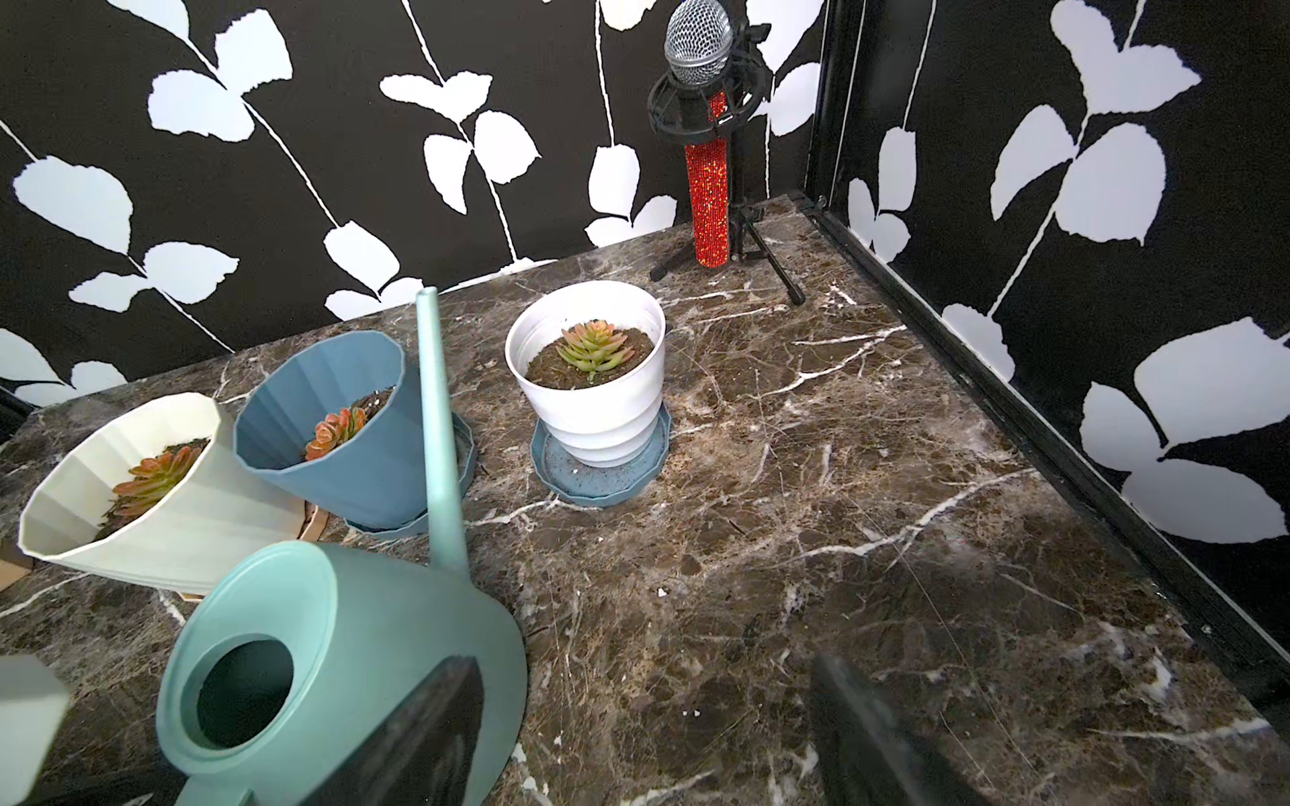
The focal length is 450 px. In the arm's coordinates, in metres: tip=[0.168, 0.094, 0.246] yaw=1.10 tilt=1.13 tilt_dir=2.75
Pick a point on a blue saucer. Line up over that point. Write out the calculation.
Blue saucer: pixel (588, 485)
Spot straight below the gripper: (704, 753)
Offset right in the image ~ -0.091 m
Offset up in the image ~ 0.188 m
Image right, in the arm's axes = (cos(yaw), sin(yaw)) = (cos(1.10), sin(1.10)) = (0.454, 0.891)
Image up, in the arm's axes = (-sin(yaw), cos(yaw)) = (-0.891, 0.454)
Move = offset right * image right + offset up * image up = -0.091 * (0.454, 0.891) + 0.188 * (-0.891, 0.454) = (-0.209, 0.004) m
Goal = tip + move = (0.168, 0.094) + (-0.209, 0.004) = (-0.041, 0.098) m
Distance to move = sqrt((-0.209)**2 + 0.004**2) = 0.209 m
Lined up before the move (within 0.02 m)? 0.209 >= 0.02, so no
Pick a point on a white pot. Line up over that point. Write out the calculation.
White pot: pixel (598, 421)
Spot straight below the gripper: (704, 753)
Offset right in the image ~ -0.063 m
Offset up in the image ~ 0.191 m
Image right, in the arm's axes = (cos(yaw), sin(yaw)) = (cos(1.10), sin(1.10)) = (0.454, 0.891)
Image up, in the arm's axes = (-sin(yaw), cos(yaw)) = (-0.891, 0.454)
Move = offset right * image right + offset up * image up = -0.063 * (0.454, 0.891) + 0.191 * (-0.891, 0.454) = (-0.199, 0.031) m
Goal = tip + move = (0.168, 0.094) + (-0.199, 0.031) = (-0.031, 0.125) m
Distance to move = sqrt((-0.199)**2 + 0.031**2) = 0.201 m
Lined up before the move (within 0.02 m)? 0.201 >= 0.02, so no
